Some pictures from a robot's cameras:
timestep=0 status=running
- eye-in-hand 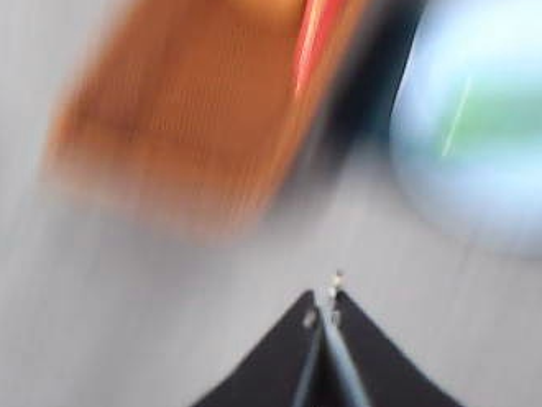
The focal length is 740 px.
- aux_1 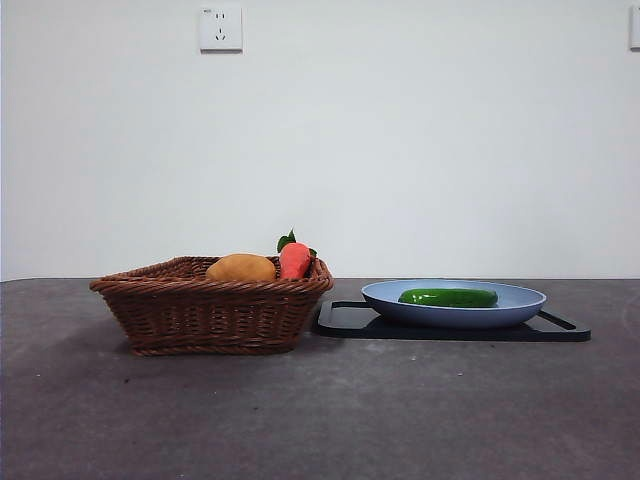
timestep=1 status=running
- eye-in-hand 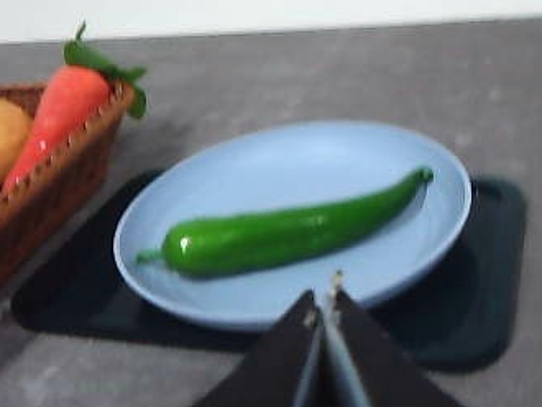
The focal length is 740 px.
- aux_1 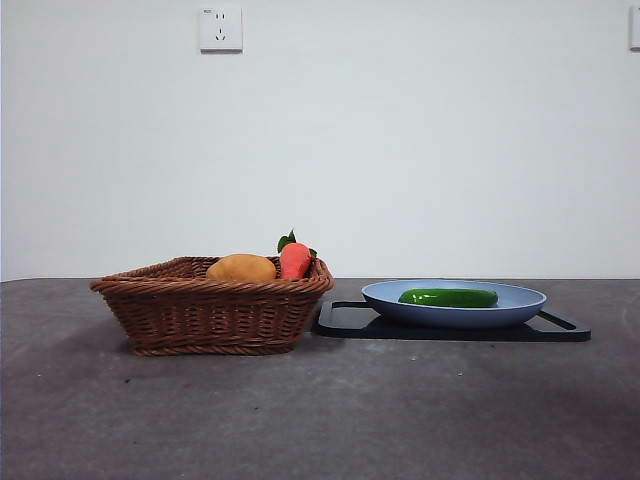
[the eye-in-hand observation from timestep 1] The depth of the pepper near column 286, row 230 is 0.393 m.
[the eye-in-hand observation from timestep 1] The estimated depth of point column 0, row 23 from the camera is 0.906 m.
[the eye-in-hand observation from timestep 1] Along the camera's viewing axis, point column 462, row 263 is 0.382 m out.
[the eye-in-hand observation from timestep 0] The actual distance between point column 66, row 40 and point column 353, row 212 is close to 0.342 m.
